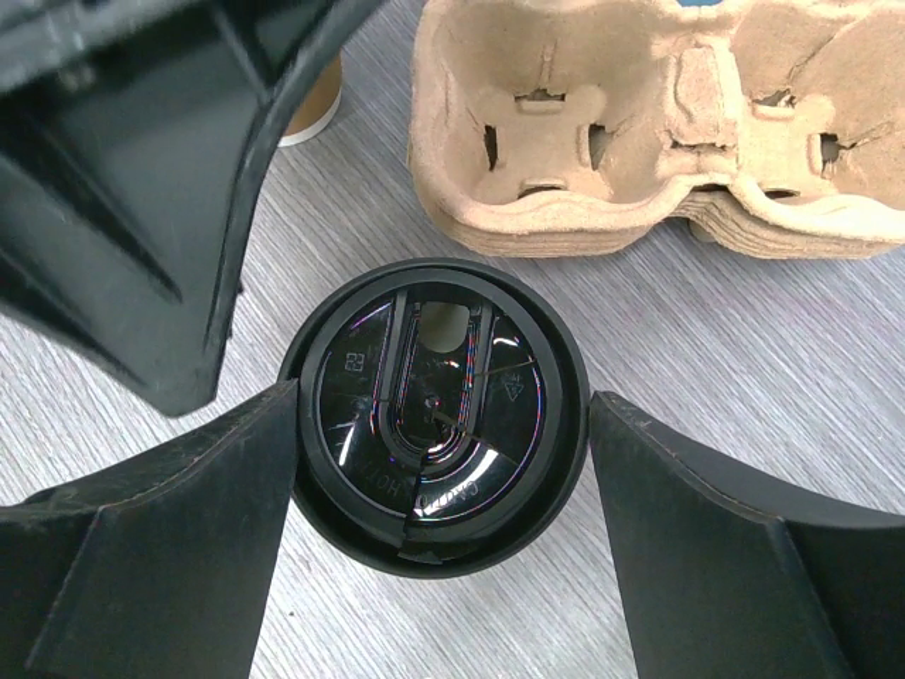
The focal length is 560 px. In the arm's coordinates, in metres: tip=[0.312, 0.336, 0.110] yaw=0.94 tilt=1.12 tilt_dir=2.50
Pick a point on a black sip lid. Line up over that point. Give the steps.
Black sip lid: at (441, 375)
Spot straight below the gripper: (444, 405)
Error right in the picture ≈ 0.000 m
Error up in the picture ≈ 0.007 m
Picture right, in the arm's axes = (cos(yaw), sin(yaw)) = (cos(0.94), sin(0.94)) = (0.590, 0.808)
Picture up, in the arm's axes = (-sin(yaw), cos(yaw)) = (-0.808, 0.590)
Move = error right · picture right + error up · picture up = 0.000 · (0.590, 0.808) + 0.007 · (-0.808, 0.590) = (-0.006, 0.004) m
New position = tip + move = (0.312, 0.336) + (-0.006, 0.004) = (0.306, 0.340) m
Length of the move = √((-0.006)² + 0.004²) = 0.007 m
Lined up already (within 0.02 m)? 0.007 < 0.02, so yes
